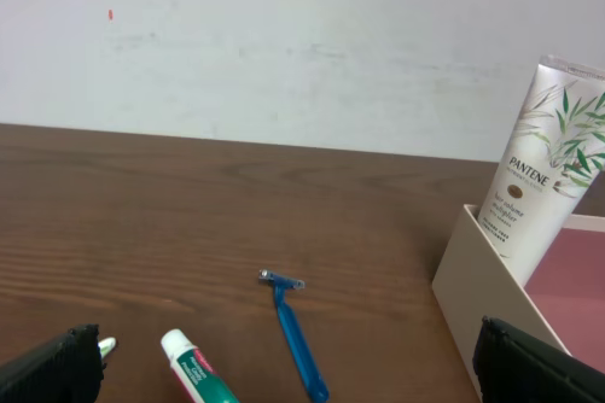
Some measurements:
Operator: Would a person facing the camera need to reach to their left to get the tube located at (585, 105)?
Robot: Yes
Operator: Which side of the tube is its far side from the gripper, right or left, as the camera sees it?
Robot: Right
